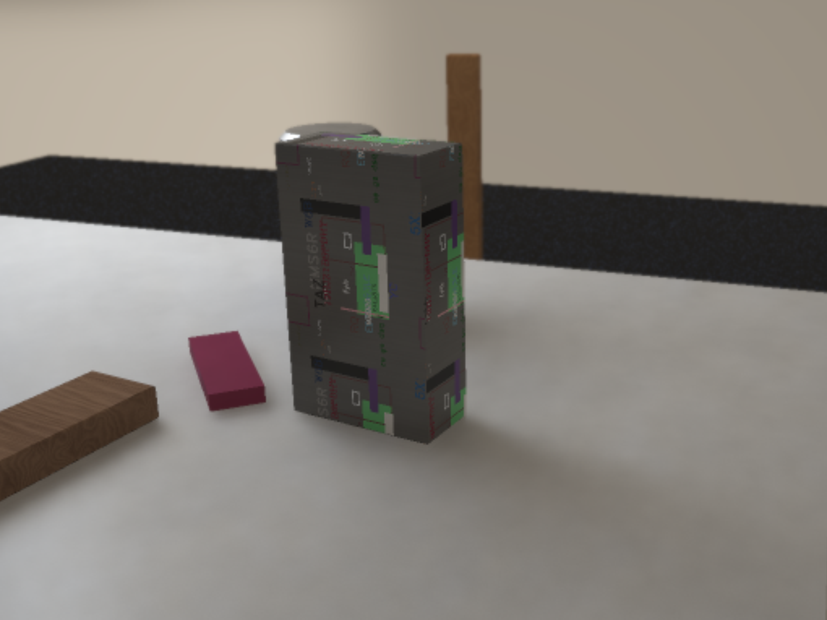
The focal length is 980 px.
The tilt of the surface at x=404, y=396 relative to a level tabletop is 90 deg.
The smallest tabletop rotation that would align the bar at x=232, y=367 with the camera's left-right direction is 71 deg.
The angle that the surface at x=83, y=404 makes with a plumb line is 90 deg.
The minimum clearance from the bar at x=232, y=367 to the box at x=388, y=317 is 2 cm.
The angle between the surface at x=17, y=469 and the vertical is 0 deg.
